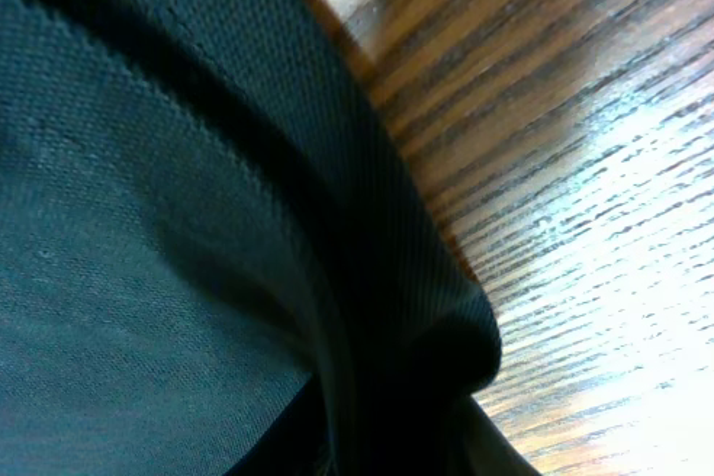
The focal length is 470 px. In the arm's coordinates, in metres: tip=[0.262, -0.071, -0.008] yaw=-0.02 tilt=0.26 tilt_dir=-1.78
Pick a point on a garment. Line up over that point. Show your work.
Garment: pixel (193, 277)
Going straight down, the gripper lands at: (381, 381)
Error right in the picture ≈ -0.031 m
Error up in the picture ≈ 0.028 m
Picture right, in the arm's axes = (cos(yaw), sin(yaw)) = (cos(-0.02), sin(-0.02)) = (1.000, -0.020)
Picture up, in the arm's axes = (-sin(yaw), cos(yaw)) = (0.020, 1.000)
Move = error right · picture right + error up · picture up = -0.031 · (1.000, -0.020) + 0.028 · (0.020, 1.000) = (-0.030, 0.029) m
Goal = tip + move = (0.262, -0.071) + (-0.030, 0.029) = (0.232, -0.042) m
Length of the move = √((-0.030)² + 0.029²) = 0.042 m
Lined up to begin with (within 0.02 m)? 0.042 ≥ 0.02, so no
